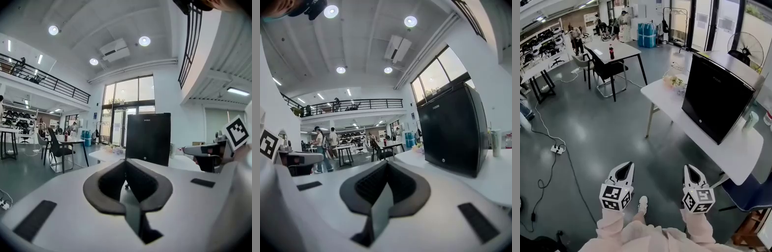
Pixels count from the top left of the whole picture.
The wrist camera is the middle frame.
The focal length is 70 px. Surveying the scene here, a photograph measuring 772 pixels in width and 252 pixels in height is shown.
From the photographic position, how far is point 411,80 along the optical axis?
4.910m

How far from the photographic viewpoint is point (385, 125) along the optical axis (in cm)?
801.7

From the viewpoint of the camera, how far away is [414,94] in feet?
16.287

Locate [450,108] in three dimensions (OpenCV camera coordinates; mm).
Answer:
(350, -92, 322)

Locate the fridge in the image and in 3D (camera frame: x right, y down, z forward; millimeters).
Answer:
(452,132), at (366, 42, 328)

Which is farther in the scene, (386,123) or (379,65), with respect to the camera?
(386,123)

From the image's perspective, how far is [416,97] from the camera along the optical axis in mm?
4912

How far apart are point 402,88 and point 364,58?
3734 mm

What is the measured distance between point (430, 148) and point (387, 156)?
168.5cm

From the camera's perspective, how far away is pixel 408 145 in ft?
15.104

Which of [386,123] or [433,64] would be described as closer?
[433,64]

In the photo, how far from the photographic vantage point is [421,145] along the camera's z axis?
3.063ft

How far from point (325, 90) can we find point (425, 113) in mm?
7035

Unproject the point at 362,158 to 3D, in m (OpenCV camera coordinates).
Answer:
(-1.155, 1.582, 3.356)

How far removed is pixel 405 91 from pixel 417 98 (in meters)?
1.276

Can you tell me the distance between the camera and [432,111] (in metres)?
0.449

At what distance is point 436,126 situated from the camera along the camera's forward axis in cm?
43.6

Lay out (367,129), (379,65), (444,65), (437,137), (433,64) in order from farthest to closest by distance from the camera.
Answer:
(367,129) → (379,65) → (433,64) → (444,65) → (437,137)
